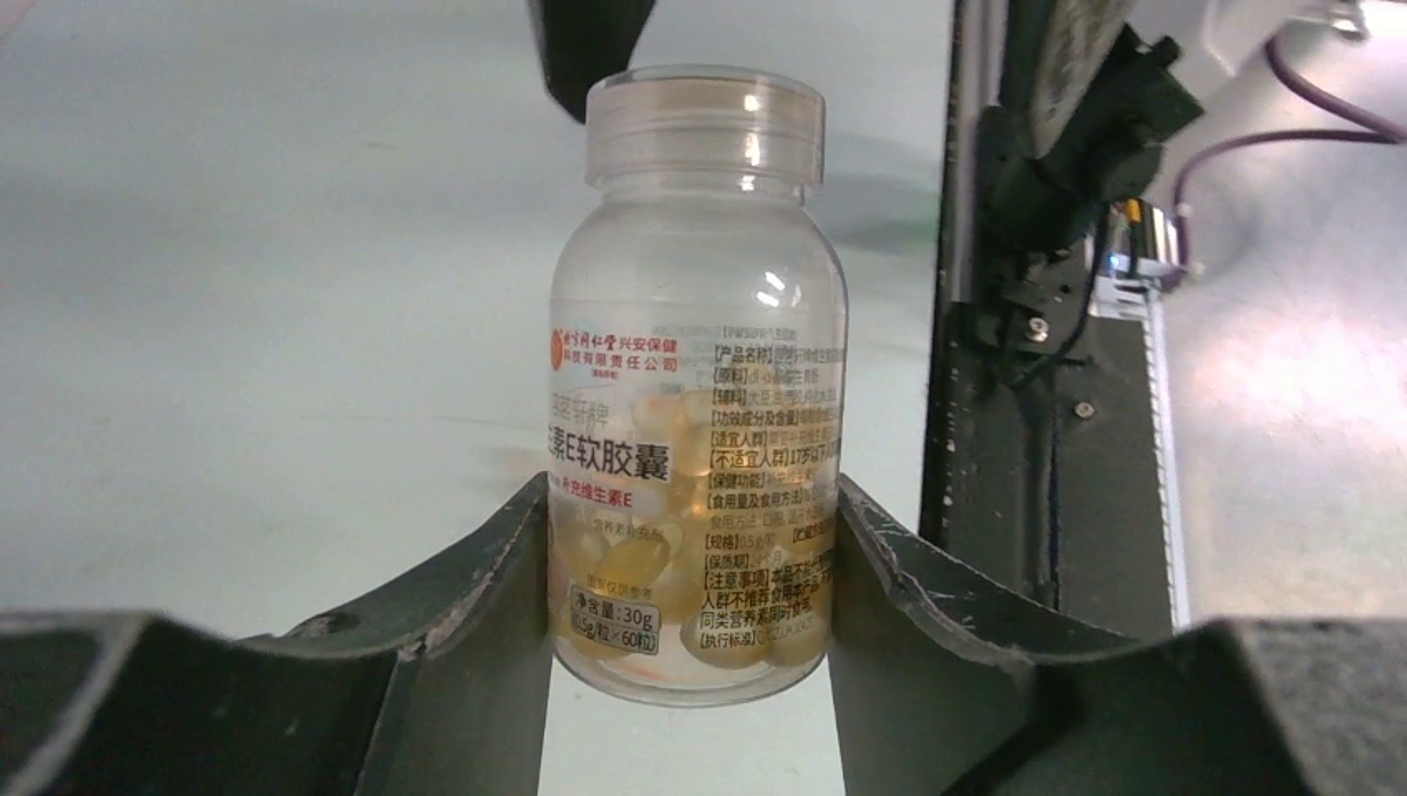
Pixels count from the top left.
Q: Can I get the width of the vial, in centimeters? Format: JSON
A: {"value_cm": 4.6}
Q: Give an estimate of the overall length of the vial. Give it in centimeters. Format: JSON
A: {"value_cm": 9.3}
